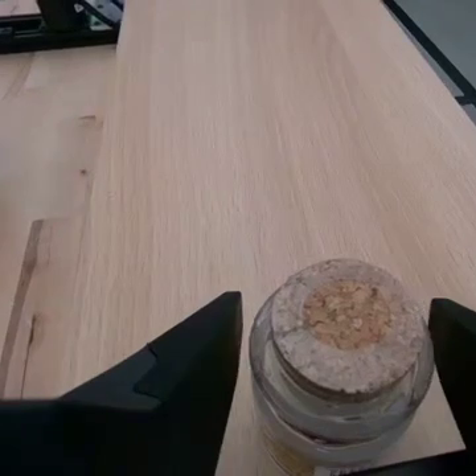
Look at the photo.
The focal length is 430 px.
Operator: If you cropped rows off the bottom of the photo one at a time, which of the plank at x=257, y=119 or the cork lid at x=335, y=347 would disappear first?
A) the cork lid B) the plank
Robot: A) the cork lid
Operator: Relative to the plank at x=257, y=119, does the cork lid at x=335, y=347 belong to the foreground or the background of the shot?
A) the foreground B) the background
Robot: A) the foreground
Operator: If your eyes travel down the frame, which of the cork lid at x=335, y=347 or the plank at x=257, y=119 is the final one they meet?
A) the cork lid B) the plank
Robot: A) the cork lid
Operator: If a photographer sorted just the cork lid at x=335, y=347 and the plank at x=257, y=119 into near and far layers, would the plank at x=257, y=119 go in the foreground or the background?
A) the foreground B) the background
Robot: B) the background
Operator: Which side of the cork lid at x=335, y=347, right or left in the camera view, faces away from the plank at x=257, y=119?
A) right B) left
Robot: A) right
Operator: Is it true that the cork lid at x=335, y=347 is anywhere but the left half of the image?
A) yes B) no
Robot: A) yes
